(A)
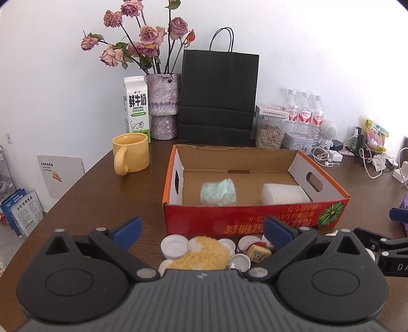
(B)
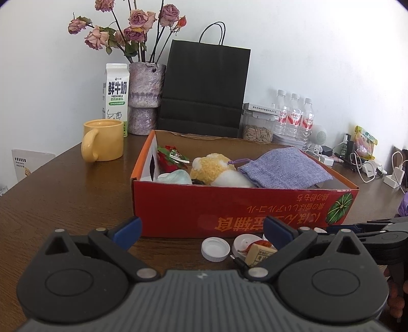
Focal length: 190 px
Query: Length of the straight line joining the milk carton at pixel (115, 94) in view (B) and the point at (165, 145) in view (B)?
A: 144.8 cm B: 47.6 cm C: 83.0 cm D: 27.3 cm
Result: D
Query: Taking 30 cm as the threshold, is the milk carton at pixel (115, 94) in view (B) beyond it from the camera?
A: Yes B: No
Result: A
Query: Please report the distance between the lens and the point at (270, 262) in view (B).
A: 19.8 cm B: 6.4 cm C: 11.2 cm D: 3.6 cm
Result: B
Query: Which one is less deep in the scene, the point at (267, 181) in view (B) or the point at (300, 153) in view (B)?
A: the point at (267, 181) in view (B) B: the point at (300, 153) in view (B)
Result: A
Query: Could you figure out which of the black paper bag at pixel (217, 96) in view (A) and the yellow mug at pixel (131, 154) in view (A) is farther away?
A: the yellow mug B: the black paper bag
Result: B
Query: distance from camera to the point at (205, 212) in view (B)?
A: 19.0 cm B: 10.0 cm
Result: A
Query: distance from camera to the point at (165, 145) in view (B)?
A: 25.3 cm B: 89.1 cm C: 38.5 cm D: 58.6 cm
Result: C
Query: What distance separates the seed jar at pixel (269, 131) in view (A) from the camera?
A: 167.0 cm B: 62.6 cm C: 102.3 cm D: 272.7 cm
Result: B
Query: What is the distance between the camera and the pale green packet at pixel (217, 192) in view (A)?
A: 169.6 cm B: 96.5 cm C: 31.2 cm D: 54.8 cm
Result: C
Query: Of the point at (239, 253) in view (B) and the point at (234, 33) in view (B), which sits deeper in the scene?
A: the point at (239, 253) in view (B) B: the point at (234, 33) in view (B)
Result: B
